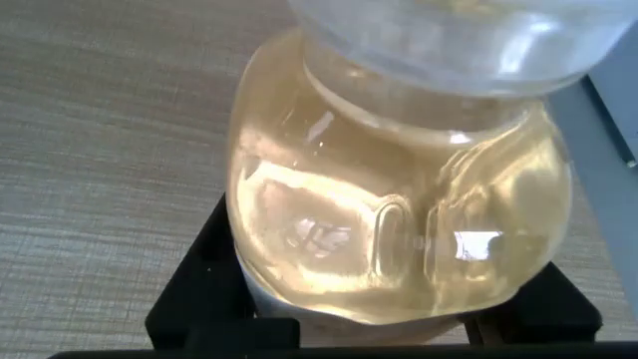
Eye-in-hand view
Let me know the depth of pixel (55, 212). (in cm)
About 16.0 cm
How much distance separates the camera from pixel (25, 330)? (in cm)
About 13.8 cm
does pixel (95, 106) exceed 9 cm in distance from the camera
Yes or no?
Yes
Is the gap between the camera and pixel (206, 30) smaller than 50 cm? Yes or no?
Yes
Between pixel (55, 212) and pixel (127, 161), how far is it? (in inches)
About 1.7 in
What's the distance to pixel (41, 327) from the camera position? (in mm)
About 139 mm
